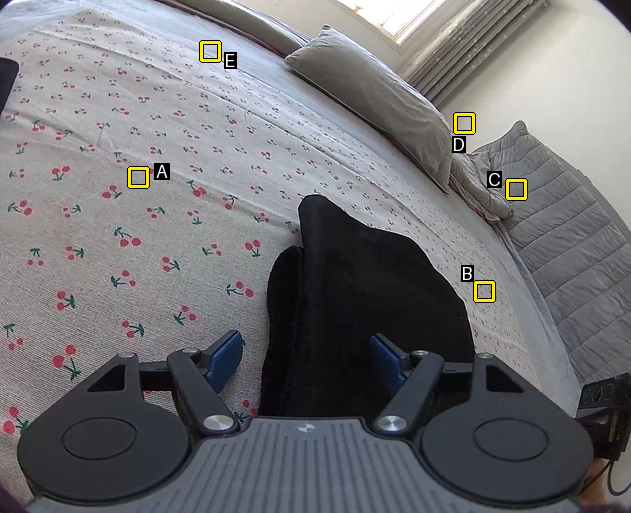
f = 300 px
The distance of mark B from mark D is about 80.5 inches.
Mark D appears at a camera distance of 75.8 inches.
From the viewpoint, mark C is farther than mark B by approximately 27.9 inches.
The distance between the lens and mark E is 17.8 inches.
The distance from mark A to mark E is 18.5 inches.
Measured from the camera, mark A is 7.2 inches away.
